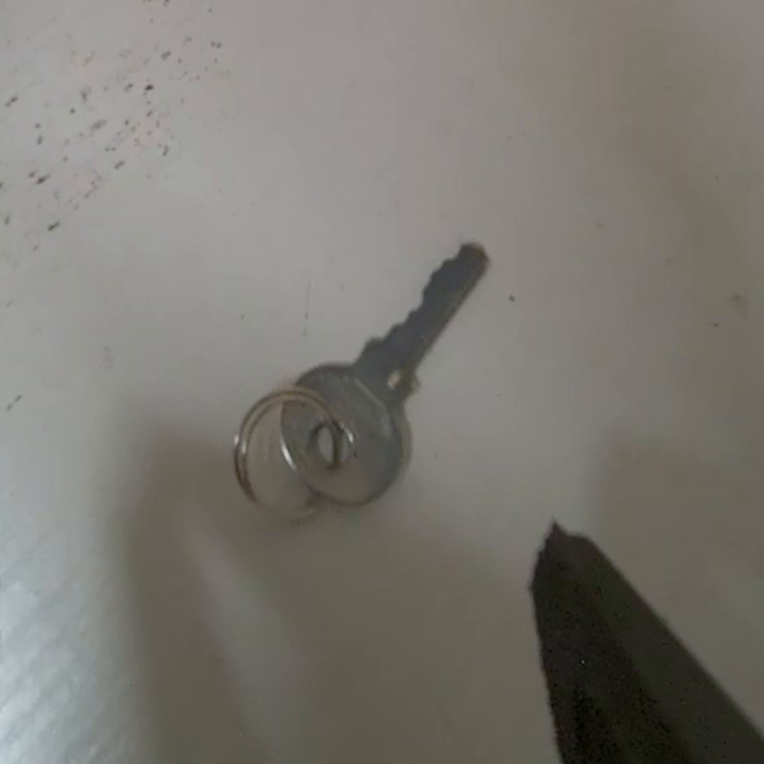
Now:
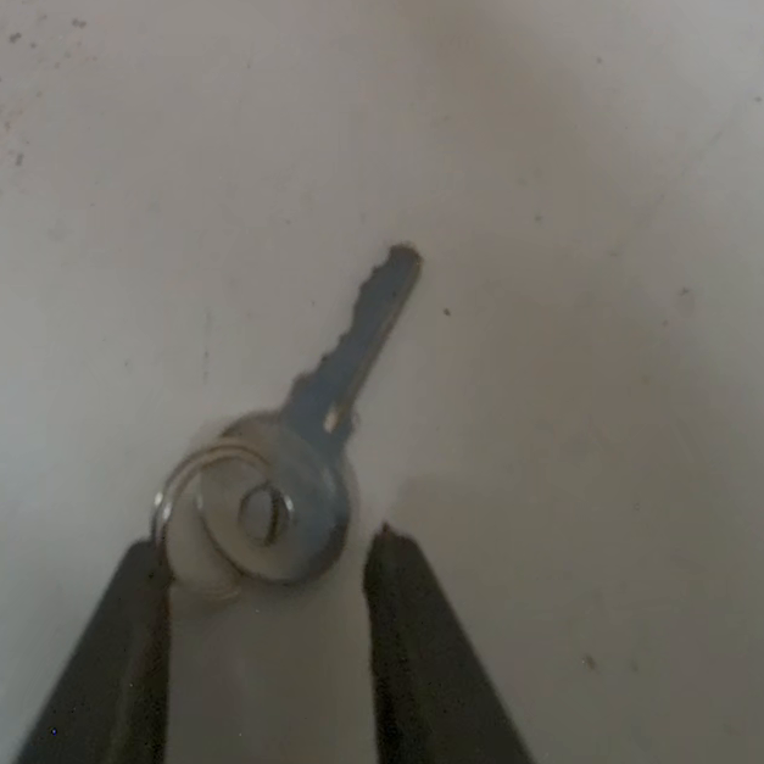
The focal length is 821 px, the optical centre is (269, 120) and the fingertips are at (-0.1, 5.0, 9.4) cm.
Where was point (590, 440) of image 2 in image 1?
[633, 421]
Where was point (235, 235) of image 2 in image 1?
[330, 222]
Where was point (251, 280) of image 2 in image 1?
[340, 260]
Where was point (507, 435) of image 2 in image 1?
[554, 409]
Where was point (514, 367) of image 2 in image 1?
[565, 352]
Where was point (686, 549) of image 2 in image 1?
[722, 525]
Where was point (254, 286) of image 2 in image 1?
[341, 265]
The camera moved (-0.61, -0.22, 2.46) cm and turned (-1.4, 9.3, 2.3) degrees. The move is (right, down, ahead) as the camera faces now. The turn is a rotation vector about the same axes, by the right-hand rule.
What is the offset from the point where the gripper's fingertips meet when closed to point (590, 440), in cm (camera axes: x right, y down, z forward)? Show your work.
In image 1: (633, 421)
Lens distortion: small
Without the rotation = (633, 421) rotated by (1.4, -9.3, -2.3) degrees = (491, 371)
Parallax in x = 491 - 590 = -99 px
Pixels from centre = 491 - 269 = 222 px
Depth = (focal length * move right - pixels from centre * move ahead) / parallax = (821 * (-0.61) - 222 * 2.46) / (-99) = (-500.81 - 546.12) / (-99) = -1046.93 / (-99) = 10.6 cm
Right of the camera ~ 4.1 cm
Down from the camera ~ 3.9 cm
Offset = (right, down, depth) - fingertips = (4.1, 3.9, 10.6) - (-0.1, 5.0, 9.4) = (4.2, -1.1, 1.2) cm
Would closing now pinch that exact spot? no
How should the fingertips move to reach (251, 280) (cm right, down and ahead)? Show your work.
In image 1: (340, 260)
Lens distortion: small
Without the rotation = (340, 260) rotated by (1.4, -9.3, -2.3) degrees = (212, 239)
Parallax in y = 239 - 280 = -41 px
Pixels from centre = 239 - 120 = 119 px
Depth = (focal length * move down - pixels from centre * move ahead) / parallax = (821 * (-0.22) - 119 * 2.46) / (-41) = (-180.62 - 292.74) / (-41) = -473.36 / (-41) = 11.5 cm
Right of the camera ~ -0.3 cm
Down from the camera ~ 2.1 cm
Offset = (right, down, depth) - fingertips = (-0.3, 2.1, 11.5) - (-0.1, 5.0, 9.4) = (-0.2, -2.9, 2.1) cm
Would closing now pinch that exact spot? no
